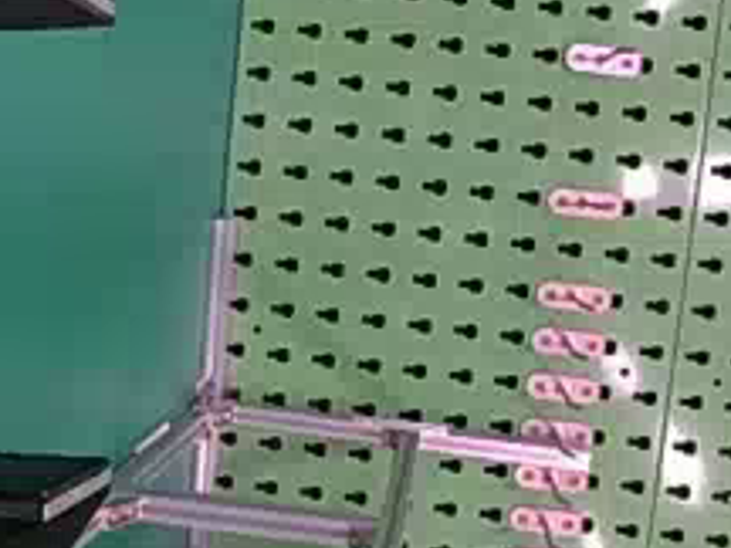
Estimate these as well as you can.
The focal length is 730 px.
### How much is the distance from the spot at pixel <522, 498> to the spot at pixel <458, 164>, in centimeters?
36.9 centimetres

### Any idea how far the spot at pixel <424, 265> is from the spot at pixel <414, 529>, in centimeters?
29.2 centimetres

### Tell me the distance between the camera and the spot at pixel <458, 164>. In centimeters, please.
75.9 centimetres

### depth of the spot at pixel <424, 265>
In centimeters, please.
77.6 centimetres

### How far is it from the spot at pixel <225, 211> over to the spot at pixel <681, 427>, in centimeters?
54.2 centimetres

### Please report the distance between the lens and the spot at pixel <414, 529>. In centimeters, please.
81.3 centimetres

